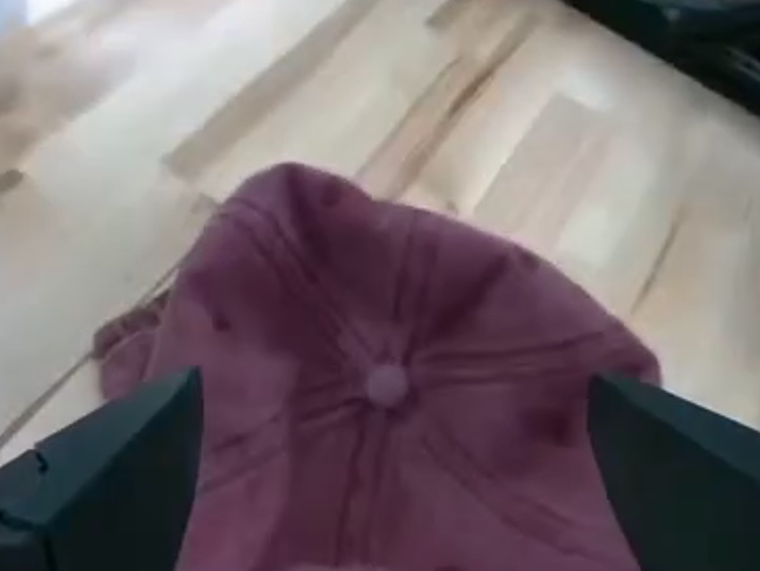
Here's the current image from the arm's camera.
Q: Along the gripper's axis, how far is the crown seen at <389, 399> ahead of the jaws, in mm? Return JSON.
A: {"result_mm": 130}
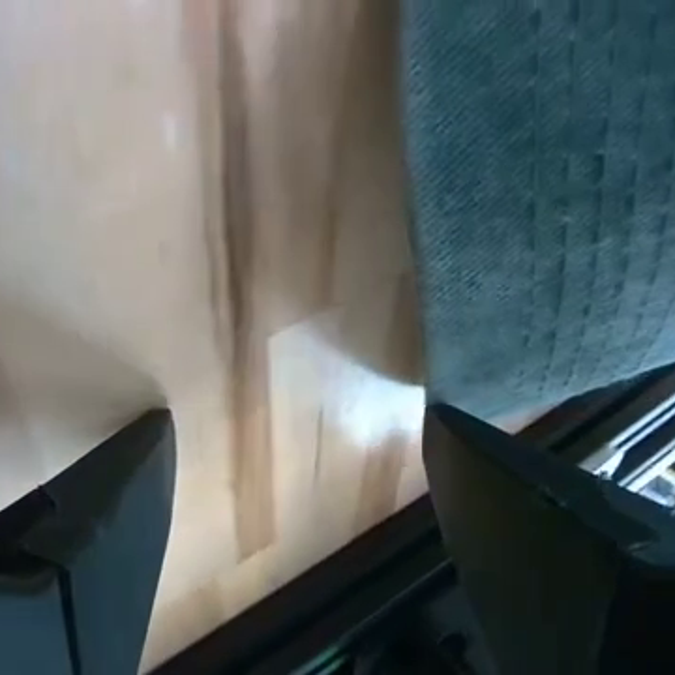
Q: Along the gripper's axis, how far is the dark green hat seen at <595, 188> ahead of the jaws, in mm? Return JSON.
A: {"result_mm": 11}
